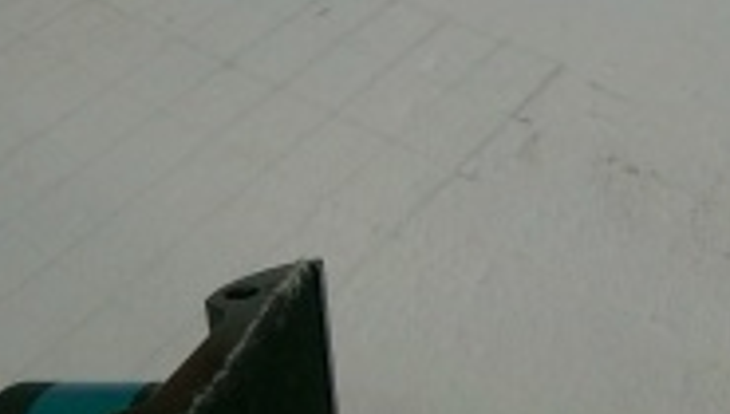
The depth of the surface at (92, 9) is 278 mm.
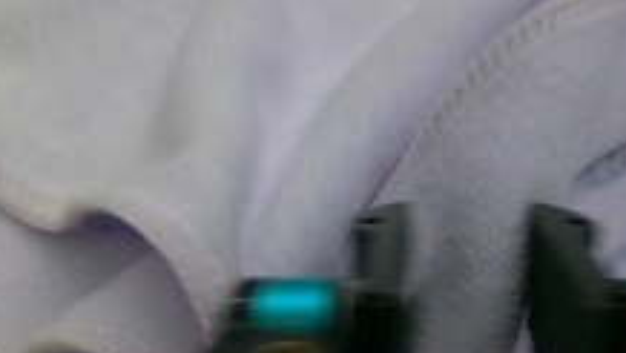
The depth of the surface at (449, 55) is 144 mm.
